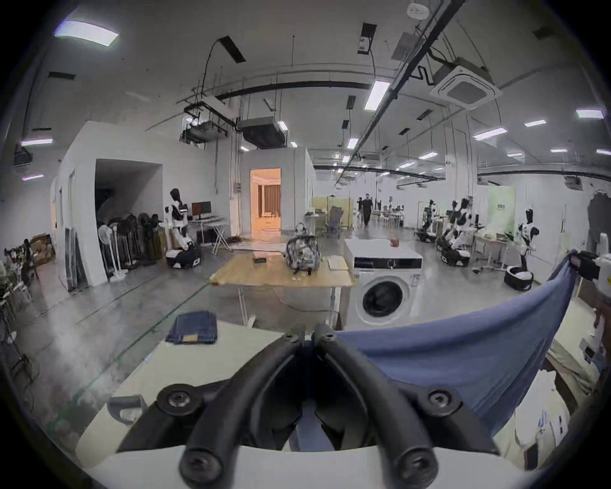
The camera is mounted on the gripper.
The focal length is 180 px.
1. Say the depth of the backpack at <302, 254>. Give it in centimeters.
Its depth is about 128.1 cm.
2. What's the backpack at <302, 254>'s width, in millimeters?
Probably around 297 mm.
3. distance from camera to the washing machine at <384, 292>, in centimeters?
Close to 137.1 cm.
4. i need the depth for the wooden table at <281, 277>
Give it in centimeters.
That's 121.1 cm.
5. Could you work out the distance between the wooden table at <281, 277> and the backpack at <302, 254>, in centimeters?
22.1 cm
